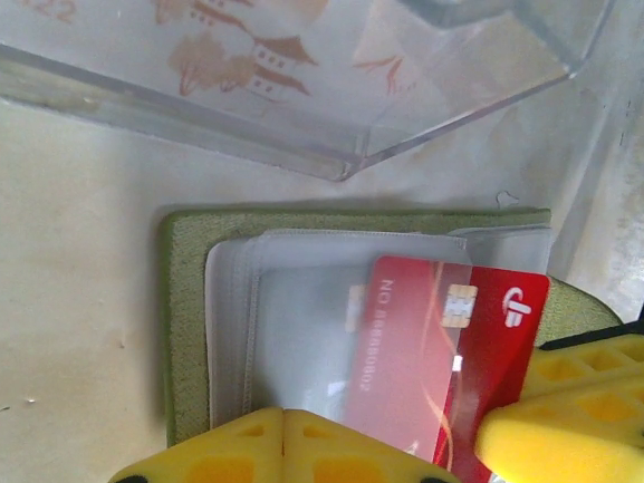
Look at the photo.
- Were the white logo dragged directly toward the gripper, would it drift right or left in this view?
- Left.
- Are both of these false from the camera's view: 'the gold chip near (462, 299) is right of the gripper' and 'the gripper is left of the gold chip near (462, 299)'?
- No.
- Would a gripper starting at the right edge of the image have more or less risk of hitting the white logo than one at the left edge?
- More.
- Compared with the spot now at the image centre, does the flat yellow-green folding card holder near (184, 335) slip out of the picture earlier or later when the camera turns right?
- Earlier.
